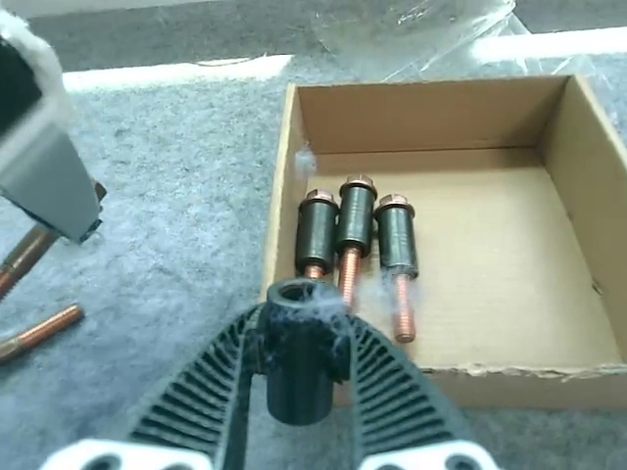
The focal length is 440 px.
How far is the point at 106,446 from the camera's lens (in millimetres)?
71

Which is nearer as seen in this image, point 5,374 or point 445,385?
point 445,385

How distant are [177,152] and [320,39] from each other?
0.15 metres

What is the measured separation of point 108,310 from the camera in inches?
8.47

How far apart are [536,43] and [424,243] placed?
208mm

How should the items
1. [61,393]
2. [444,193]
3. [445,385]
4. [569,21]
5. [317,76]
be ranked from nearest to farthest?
[445,385], [61,393], [444,193], [317,76], [569,21]

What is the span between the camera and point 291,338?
108 mm

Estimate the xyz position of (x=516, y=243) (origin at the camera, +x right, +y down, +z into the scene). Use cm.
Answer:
(9.7, 0.4, 22.4)

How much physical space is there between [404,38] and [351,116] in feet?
0.44

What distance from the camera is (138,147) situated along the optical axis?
0.29 m

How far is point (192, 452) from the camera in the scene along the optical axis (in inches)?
3.02

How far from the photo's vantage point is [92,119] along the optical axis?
306 millimetres

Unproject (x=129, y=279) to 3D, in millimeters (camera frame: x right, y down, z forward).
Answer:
(-99, 22, 225)

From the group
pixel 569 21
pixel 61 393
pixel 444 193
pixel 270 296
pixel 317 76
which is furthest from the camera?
pixel 569 21

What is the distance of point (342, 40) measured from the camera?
13.74 inches

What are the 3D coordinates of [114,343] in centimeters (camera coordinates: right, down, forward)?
(-9.7, 5.0, 20.5)

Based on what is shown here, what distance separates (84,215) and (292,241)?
0.288ft

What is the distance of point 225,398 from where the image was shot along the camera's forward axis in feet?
0.30

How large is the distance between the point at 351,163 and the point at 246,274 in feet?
0.31

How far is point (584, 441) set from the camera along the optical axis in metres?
0.17

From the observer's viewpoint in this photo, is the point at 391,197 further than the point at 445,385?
Yes

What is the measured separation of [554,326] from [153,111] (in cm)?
27.9

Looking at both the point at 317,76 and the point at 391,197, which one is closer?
the point at 391,197
